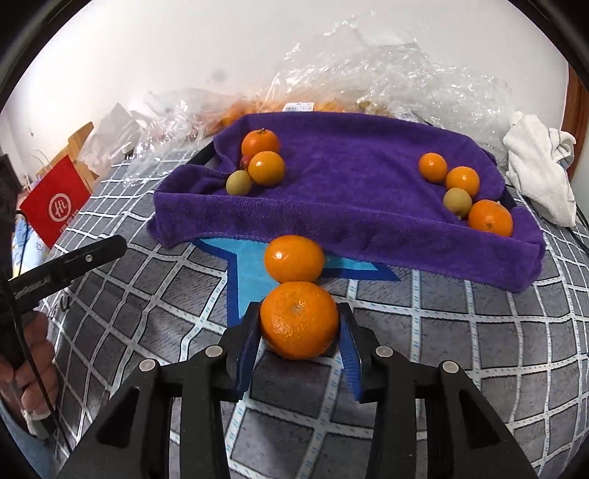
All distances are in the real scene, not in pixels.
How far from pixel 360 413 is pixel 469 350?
7.6 centimetres

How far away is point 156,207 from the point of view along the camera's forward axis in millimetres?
168

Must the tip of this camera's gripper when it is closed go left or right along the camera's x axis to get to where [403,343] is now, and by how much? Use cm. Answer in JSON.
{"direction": "right", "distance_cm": 5.8}

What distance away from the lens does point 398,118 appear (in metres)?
0.27

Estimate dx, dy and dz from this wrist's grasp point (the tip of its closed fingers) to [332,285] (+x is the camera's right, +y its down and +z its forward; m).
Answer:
(0.021, -0.015, 0.014)

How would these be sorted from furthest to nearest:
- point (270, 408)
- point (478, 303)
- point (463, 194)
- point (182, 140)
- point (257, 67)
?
point (257, 67)
point (182, 140)
point (463, 194)
point (478, 303)
point (270, 408)

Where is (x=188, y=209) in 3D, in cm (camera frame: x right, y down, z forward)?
(-8.7, -3.2, 16.3)

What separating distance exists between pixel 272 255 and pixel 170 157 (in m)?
0.29

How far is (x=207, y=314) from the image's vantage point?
5.24 inches

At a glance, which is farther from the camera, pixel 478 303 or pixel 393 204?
pixel 393 204

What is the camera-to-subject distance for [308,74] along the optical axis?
12.52 inches

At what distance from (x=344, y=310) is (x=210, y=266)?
0.11 m

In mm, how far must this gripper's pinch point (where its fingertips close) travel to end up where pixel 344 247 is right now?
51

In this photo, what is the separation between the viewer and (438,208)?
0.17m

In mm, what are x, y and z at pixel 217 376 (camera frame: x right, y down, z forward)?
(-29, 45, 69)

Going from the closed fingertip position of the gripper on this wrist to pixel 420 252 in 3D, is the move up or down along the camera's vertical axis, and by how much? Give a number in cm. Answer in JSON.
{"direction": "up", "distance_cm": 3.5}

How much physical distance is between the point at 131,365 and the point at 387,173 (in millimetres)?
276

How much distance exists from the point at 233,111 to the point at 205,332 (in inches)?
15.31

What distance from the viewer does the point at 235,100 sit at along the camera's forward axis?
1.074ft

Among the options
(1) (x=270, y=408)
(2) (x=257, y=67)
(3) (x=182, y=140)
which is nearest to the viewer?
(1) (x=270, y=408)

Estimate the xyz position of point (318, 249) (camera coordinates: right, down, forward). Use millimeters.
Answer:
(12, -1, 137)

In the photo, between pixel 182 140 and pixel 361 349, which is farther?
pixel 182 140

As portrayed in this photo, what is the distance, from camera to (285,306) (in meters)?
0.10

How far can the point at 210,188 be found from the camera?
0.697ft

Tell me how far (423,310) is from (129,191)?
38.2 cm

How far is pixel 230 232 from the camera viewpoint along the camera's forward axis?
0.17 meters

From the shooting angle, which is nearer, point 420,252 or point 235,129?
point 420,252
